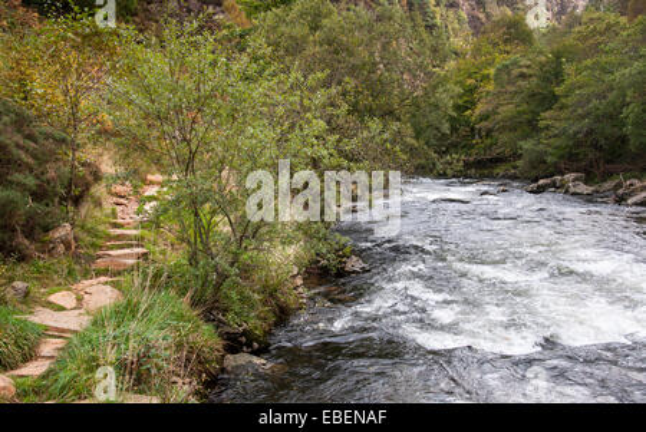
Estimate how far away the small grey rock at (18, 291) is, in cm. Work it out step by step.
Edges: (9, 288), (29, 288)
Physical size ≈ 26.2 cm
Apparent size = 29 - 9 = 20 px
Focal length ≈ 390 px
Depth = focal length × physical size / apparent size = 390 × 26.2 / 20 = 510.9 cm
